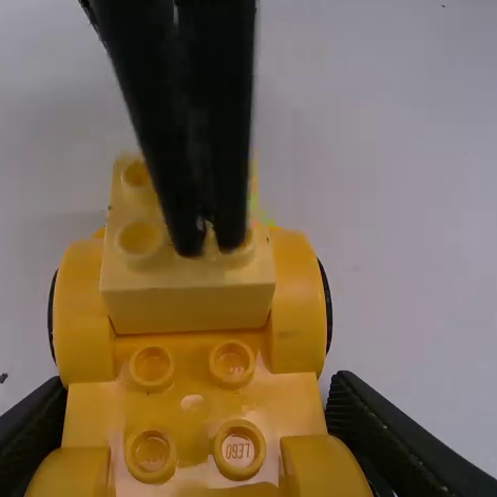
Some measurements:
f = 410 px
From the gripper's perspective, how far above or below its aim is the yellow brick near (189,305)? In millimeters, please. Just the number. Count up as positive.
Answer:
+30
